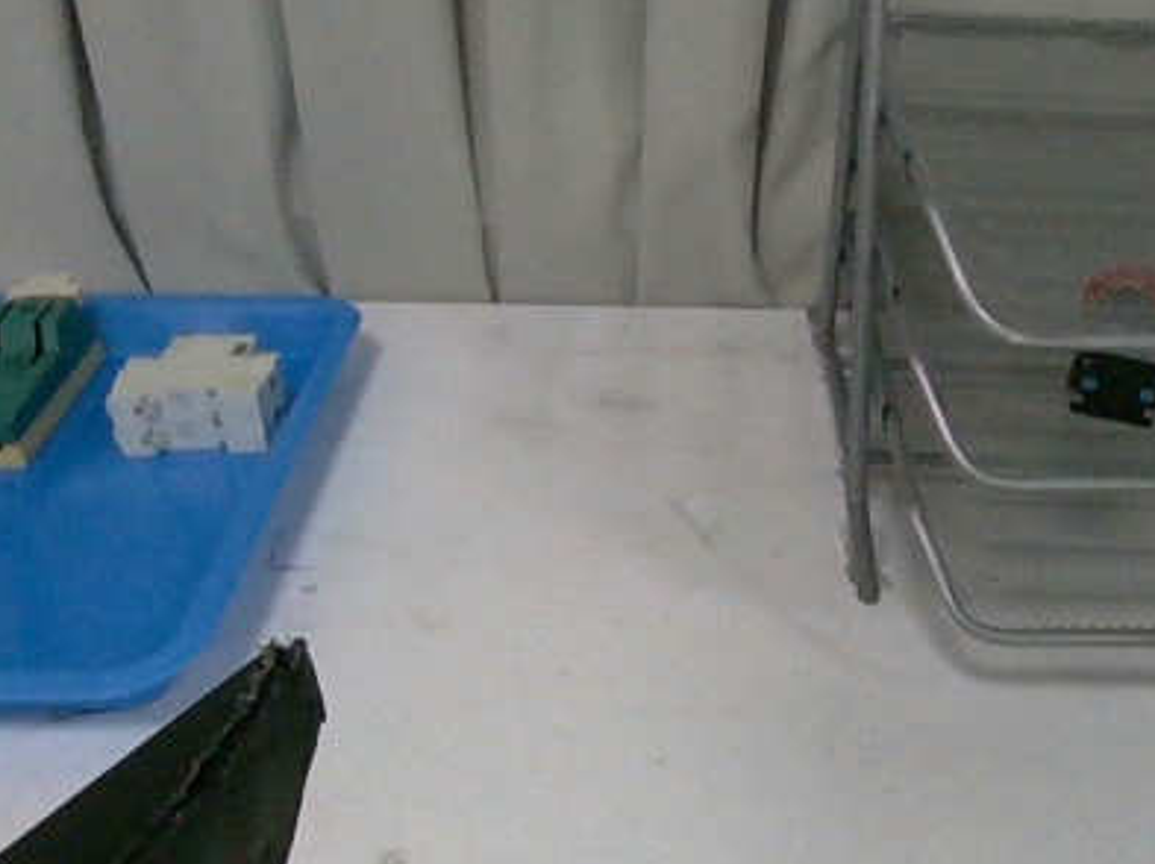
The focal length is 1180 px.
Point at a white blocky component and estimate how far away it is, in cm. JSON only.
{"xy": [195, 398], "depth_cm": 59.0}
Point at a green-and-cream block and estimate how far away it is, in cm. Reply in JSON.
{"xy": [13, 374], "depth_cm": 60.9}
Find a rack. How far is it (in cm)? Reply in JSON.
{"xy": [862, 251], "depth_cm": 50.4}
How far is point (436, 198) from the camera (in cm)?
69.2
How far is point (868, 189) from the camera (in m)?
0.495
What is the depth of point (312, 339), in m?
0.681
